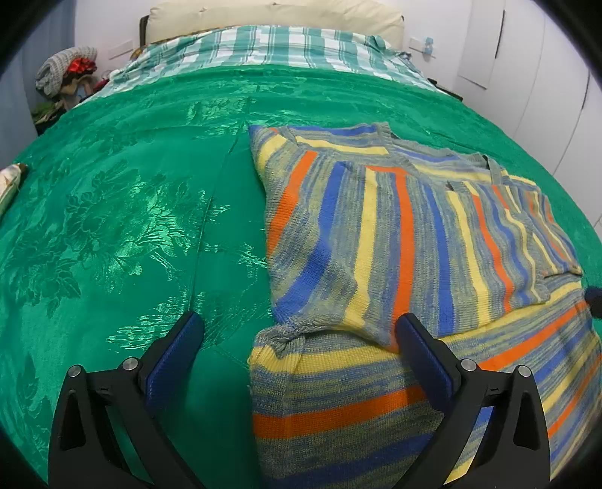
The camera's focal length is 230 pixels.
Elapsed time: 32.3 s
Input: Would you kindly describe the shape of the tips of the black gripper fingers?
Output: The fingertips are rounded and elongated, like narrow ovals.
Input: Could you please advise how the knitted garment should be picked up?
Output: Grip a thick fold of it gently and lift slowly, so that the knit does not snag or stretch.
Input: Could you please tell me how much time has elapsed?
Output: 32.3 seconds
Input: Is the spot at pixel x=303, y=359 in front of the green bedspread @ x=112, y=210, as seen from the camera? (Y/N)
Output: Y
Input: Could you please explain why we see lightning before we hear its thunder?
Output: Light travels through air much faster than sound does.
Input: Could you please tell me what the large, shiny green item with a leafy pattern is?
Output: It is a bedspread covering the bed.
